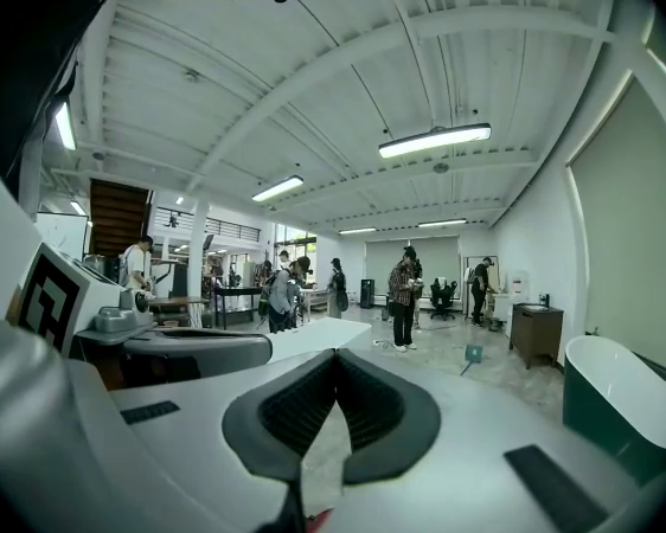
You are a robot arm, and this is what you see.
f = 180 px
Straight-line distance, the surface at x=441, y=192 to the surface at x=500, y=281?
2.90 m
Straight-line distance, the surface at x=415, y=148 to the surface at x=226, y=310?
4.35 m
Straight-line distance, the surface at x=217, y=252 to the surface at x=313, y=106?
4.32 m
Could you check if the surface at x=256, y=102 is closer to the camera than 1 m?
no
